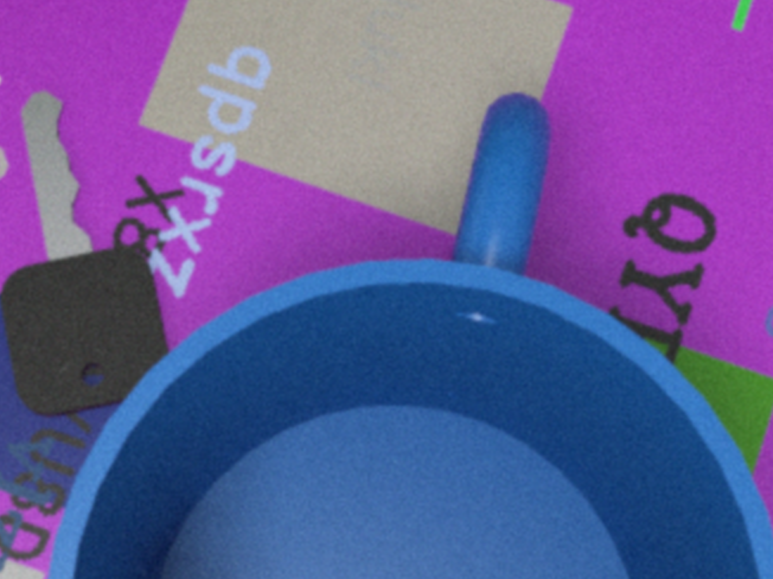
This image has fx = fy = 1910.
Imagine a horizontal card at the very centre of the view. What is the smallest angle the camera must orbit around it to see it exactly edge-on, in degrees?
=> 77
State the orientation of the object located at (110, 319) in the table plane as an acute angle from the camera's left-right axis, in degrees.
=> 77
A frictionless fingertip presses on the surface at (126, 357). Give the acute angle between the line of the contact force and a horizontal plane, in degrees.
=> 90
